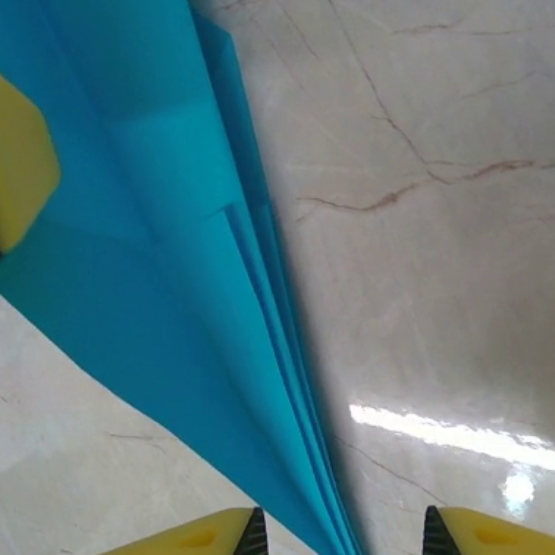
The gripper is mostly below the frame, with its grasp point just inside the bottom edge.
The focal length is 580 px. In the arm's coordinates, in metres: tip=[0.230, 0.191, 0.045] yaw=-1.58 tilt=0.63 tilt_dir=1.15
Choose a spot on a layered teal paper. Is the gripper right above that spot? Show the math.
Layered teal paper: at (147, 266)
Going straight down, the gripper lands at: (440, 450)
Error right in the image ≈ -0.084 m
Error up in the image ≈ 0.035 m
Image right, in the arm's axes = (cos(yaw), sin(yaw)) = (cos(-1.58), sin(-1.58)) = (-0.009, -1.000)
Image up, in the arm's axes = (-sin(yaw), cos(yaw)) = (1.000, -0.009)
Move = error right × image right + error up × image up = -0.084 × (-0.009, -1.000) + 0.035 × (1.000, -0.009) = (0.036, 0.084) m
New position = tip + move = (0.230, 0.191) + (0.036, 0.084) = (0.266, 0.275) m
Length of the move = √(0.036² + 0.084²) = 0.091 m
Lined up (within 0.02 m)? 0.091 ≥ 0.02, so no
